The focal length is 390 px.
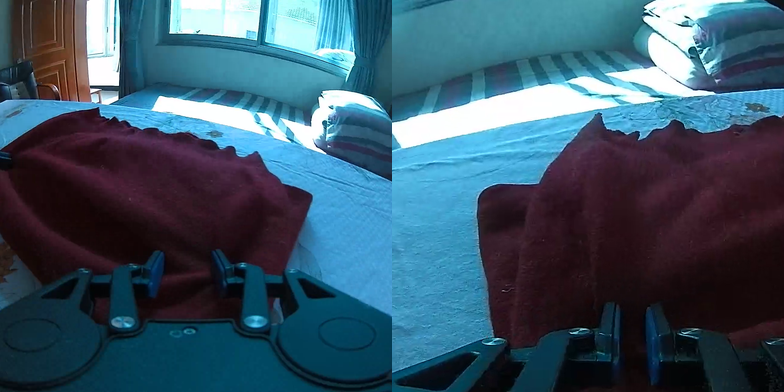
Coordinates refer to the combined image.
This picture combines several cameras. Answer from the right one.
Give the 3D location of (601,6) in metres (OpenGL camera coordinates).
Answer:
(0.047, 0.906, -1.725)

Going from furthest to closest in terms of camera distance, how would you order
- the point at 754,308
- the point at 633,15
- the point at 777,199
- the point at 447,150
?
the point at 633,15 → the point at 447,150 → the point at 777,199 → the point at 754,308

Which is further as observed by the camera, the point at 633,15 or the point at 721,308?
the point at 633,15

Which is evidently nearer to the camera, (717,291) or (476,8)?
(717,291)

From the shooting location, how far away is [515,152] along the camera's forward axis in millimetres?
360

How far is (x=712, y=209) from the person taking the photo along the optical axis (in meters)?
0.197

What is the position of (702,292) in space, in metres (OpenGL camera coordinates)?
(0.049, -0.041, -0.161)

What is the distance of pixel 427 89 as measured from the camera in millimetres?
1624

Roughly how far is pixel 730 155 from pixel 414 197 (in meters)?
0.249

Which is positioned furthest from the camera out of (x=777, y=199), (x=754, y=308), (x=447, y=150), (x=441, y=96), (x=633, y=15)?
(x=633, y=15)

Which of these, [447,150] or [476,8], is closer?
[447,150]

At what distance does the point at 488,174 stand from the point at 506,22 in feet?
5.148

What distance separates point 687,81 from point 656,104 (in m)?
0.953

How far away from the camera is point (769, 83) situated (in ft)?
4.145

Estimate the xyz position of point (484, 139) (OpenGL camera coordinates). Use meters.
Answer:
(-0.106, 0.058, -0.392)

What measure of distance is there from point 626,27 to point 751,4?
0.703 metres

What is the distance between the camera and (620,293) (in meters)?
0.160

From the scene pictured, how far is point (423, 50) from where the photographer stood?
160.0 cm

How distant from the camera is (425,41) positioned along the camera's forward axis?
1587 mm

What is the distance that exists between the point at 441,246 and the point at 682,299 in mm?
166

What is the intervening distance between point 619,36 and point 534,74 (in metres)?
0.521

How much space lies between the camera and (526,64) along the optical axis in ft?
5.561

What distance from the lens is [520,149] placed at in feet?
1.189
